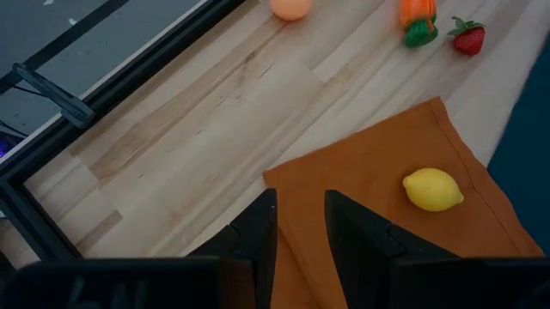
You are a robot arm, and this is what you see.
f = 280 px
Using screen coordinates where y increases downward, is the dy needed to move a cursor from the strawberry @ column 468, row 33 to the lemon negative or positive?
Positive.

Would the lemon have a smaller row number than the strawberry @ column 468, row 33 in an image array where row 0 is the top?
No.

